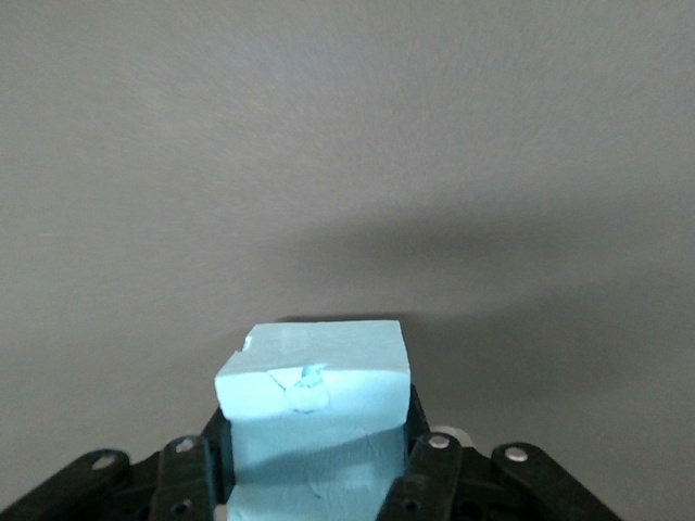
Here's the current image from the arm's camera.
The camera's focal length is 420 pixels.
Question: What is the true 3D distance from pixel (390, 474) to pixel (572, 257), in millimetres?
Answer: 129 millimetres

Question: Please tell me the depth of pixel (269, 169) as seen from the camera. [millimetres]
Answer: 191 millimetres

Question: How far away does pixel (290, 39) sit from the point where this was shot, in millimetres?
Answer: 180 millimetres

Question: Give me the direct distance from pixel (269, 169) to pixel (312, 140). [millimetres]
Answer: 23 millimetres

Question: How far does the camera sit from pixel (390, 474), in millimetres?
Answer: 140 millimetres

